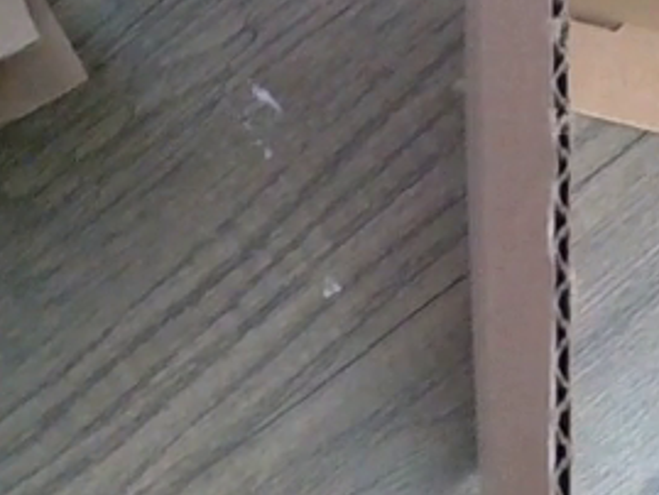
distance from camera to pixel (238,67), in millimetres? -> About 313 mm from the camera.
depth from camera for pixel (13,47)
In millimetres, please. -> It's about 277 mm away.
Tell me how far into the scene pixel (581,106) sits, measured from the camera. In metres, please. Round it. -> About 0.29 m from the camera.
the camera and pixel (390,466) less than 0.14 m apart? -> nope
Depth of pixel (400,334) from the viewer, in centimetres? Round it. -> The depth is 30 cm.
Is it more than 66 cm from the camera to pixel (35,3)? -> nope
